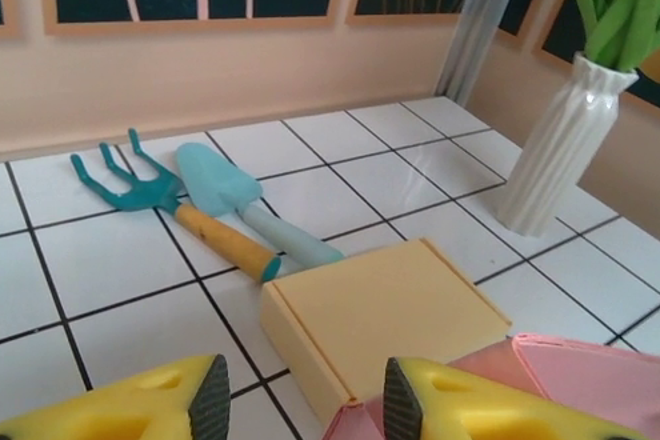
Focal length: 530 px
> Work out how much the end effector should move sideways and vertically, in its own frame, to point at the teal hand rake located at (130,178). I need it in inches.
6 in to the left, 5 in down
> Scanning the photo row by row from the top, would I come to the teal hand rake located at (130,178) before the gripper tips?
Yes
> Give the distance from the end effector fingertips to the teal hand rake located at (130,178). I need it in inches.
Approx. 17 in
